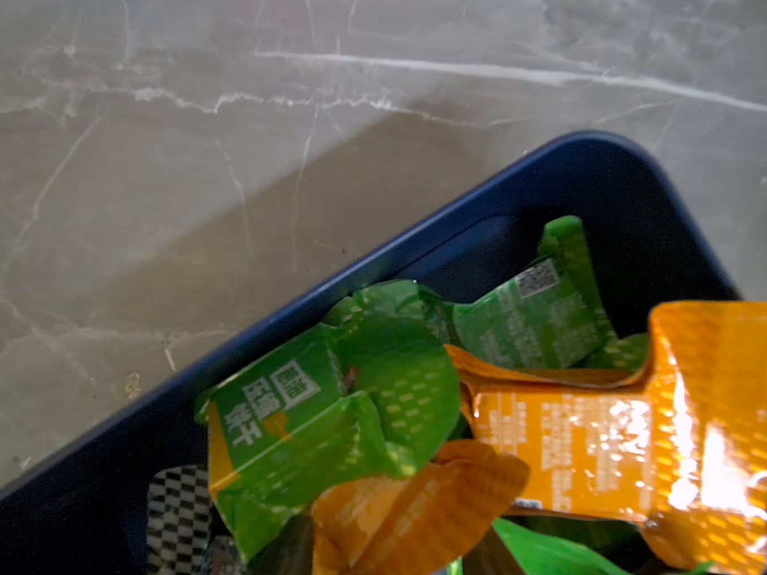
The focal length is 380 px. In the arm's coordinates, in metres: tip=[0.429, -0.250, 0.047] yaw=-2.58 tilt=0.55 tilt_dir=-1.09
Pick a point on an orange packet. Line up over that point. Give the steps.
Orange packet: pixel (424, 495)
Spot straight below the gripper: (381, 538)
Gap right in the image ≈ 0.009 m
Gap up in the image ≈ 0.013 m
Image right, in the arm's axes = (cos(yaw), sin(yaw)) = (cos(-2.58), sin(-2.58)) = (-0.846, -0.533)
Image up, in the arm's axes = (-sin(yaw), cos(yaw)) = (0.533, -0.846)
Move = gap right · image right + gap up · image up = 0.009 · (-0.846, -0.533) + 0.013 · (0.533, -0.846) = (-0.001, -0.016) m
Goal = tip + move = (0.429, -0.250) + (-0.001, -0.016) = (0.428, -0.266) m
Distance to move = √((-0.001)² + (-0.016)²) = 0.016 m
Lined up before moving (within 0.02 m)? 0.016 < 0.02, so yes
